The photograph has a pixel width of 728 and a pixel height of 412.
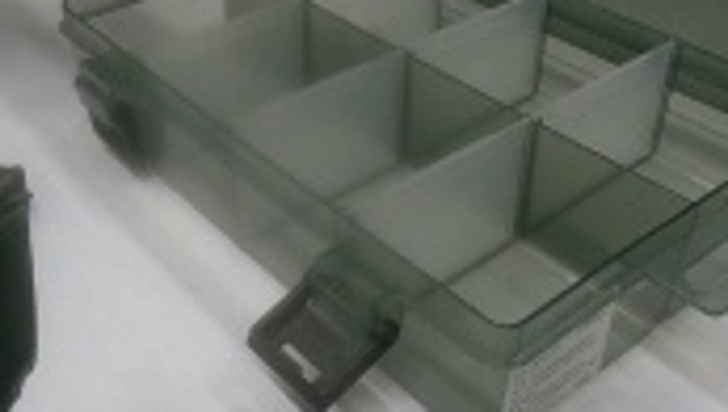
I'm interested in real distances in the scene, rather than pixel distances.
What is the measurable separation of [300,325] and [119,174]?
10.8 centimetres

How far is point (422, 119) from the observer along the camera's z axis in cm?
27.5

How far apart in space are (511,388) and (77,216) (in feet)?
0.48

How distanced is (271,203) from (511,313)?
6.8 centimetres

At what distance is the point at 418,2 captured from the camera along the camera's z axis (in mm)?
327

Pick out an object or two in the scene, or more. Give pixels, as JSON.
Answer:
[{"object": "box", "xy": [473, 115]}]

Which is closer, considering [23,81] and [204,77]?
[204,77]

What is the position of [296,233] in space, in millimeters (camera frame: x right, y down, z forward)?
(-17, 7, 230)

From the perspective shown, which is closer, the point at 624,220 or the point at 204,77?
the point at 624,220

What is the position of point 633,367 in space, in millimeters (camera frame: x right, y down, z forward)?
(64, 39, 225)

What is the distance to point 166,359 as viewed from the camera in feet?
0.74

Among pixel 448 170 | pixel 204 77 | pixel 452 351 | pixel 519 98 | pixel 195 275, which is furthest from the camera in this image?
pixel 519 98

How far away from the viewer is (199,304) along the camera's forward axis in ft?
0.79

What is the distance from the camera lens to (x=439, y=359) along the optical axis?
7.86 inches

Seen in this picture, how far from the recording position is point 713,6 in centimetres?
37.5

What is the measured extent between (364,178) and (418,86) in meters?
0.03

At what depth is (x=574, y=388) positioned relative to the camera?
8.40 inches

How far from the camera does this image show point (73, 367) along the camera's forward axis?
223 mm
